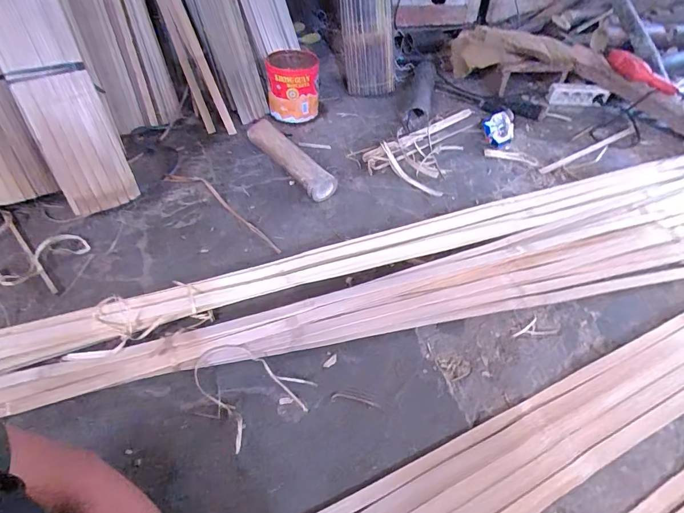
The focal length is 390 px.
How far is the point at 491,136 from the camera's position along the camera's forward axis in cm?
114.5

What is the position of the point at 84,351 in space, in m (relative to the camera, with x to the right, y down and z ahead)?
(-0.406, 0.149, 0.618)

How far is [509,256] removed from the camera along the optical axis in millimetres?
813

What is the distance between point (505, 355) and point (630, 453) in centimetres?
21.1

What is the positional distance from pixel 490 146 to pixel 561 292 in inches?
20.48

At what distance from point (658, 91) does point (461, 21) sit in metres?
0.726

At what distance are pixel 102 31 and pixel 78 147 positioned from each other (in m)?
0.461

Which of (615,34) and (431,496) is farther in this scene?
(615,34)

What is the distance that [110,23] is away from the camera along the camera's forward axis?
1.073 m

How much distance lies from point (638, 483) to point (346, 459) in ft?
1.346

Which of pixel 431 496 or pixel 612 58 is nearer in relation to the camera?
pixel 431 496

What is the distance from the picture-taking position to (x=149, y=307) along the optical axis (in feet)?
2.202

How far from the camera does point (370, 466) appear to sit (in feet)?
1.792

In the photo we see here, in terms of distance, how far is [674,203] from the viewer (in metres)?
0.967

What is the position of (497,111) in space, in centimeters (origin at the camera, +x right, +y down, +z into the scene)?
(46.5, -43.3, 117.0)

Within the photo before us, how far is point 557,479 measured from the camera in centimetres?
54.7

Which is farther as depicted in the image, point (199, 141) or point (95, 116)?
point (199, 141)

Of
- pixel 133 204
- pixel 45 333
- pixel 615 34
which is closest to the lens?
pixel 45 333

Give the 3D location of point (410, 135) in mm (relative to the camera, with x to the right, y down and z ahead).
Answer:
(199, -353, 1139)

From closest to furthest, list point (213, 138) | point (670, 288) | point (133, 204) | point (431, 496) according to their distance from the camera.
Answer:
point (431, 496)
point (670, 288)
point (133, 204)
point (213, 138)

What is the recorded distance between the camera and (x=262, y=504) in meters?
0.512

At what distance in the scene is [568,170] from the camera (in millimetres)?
1108

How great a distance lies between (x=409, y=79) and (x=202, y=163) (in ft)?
2.411
